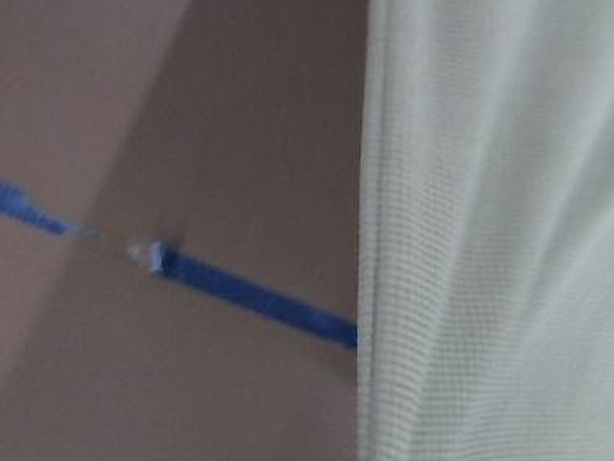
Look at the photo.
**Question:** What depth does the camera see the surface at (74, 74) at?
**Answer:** 9.9 in.

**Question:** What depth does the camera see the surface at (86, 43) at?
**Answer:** 9.8 in.

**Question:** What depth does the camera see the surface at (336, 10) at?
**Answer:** 10.5 in.

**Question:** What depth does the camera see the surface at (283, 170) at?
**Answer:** 10.7 in.

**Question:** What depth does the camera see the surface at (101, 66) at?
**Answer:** 9.9 in.

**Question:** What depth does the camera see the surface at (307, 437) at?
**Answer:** 11.5 in.

